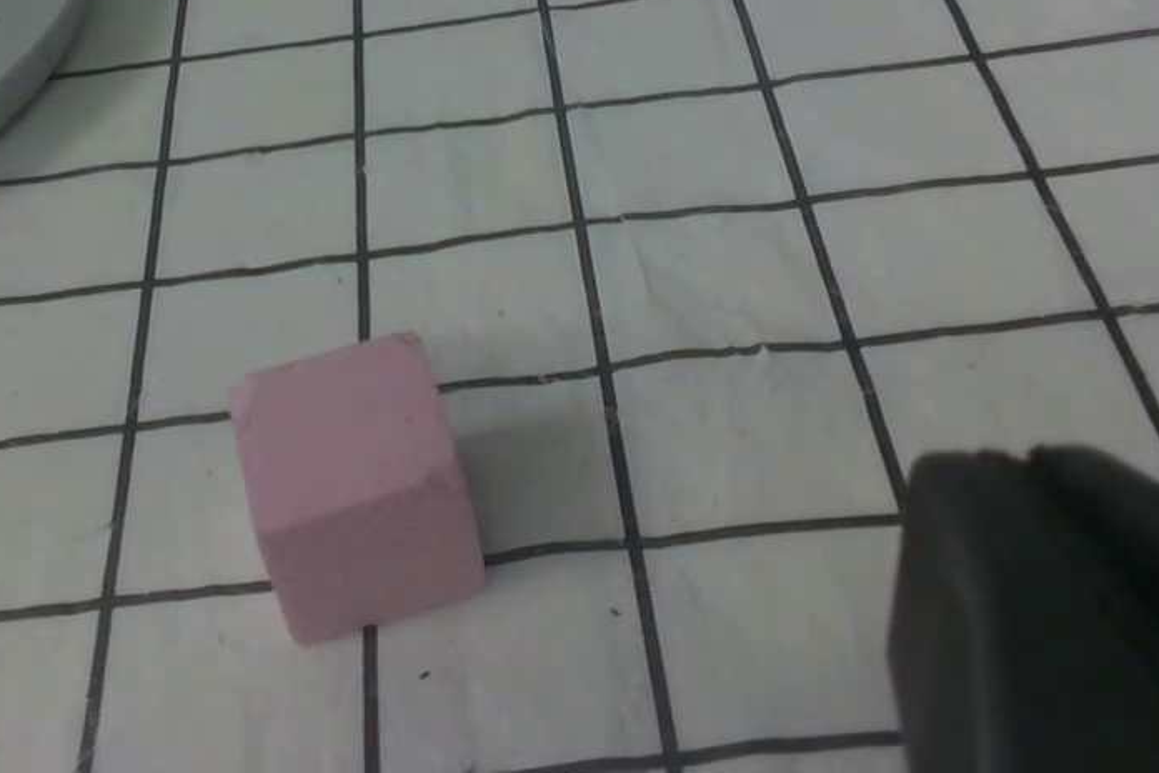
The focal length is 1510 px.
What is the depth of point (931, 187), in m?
0.32
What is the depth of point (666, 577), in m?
0.26
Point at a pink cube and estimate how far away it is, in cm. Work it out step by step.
Position in the image: (358, 503)
Edges: (319, 357), (391, 619)
Span in the image = sqrt((391 - 319)^2 + (619 - 357)^2) = 272 px
Physical span: about 4.7 cm
Distance = focal length * physical span / span in the image = 1510 * 4.7 / 272 = 26.1 cm
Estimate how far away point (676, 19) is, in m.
0.38
